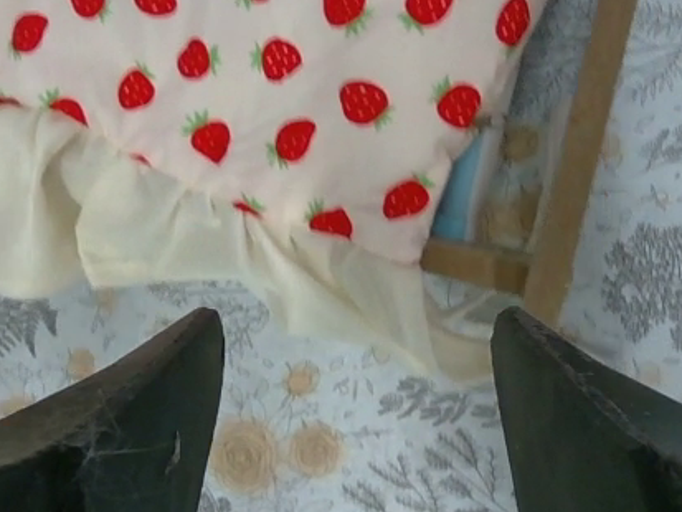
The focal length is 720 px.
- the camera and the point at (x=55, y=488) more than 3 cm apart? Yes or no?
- yes
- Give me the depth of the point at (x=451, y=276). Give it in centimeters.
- Looks like 25.5 cm.
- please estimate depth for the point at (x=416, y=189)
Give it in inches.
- Approximately 9.7 in.
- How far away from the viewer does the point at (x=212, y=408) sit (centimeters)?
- Around 14.0 cm.
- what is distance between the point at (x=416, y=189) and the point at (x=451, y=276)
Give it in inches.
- About 1.4 in.
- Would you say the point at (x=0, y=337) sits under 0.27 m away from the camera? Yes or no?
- no
